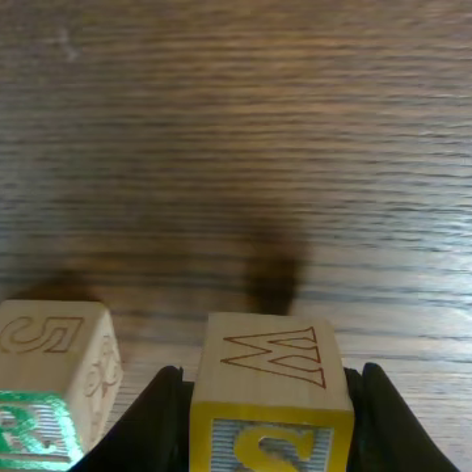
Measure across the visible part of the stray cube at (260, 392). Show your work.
Actual size ≈ 2.8 cm
Edges: (194, 392), (348, 392)
Apparent size = 348 - 194 = 154 px
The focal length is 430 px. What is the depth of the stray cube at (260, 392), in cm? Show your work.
Distance from the camera = focal length × actual size / apparent size = 430 × 2.8 / 154 = 7.8 cm
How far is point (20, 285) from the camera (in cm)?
11.4
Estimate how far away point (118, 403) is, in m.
0.138
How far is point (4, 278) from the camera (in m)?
0.113
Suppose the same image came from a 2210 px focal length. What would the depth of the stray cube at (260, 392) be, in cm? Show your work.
Distance from the camera = focal length × actual size / apparent size = 2210 × 2.8 / 154 = 40.2 cm
